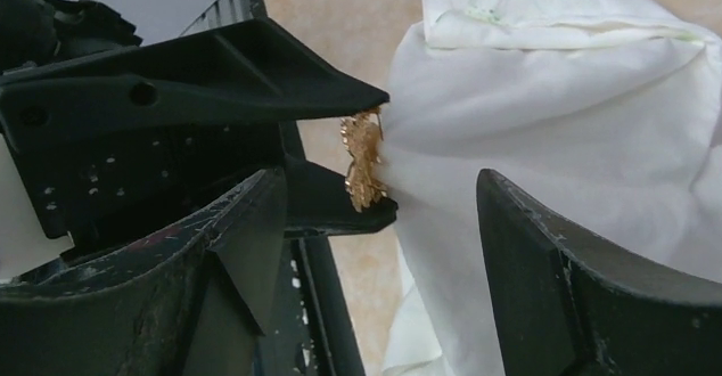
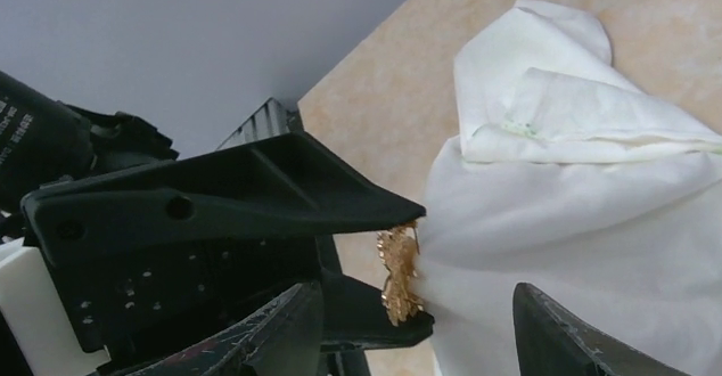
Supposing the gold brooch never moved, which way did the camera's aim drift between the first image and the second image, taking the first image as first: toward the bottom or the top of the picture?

The top

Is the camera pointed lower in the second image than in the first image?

No

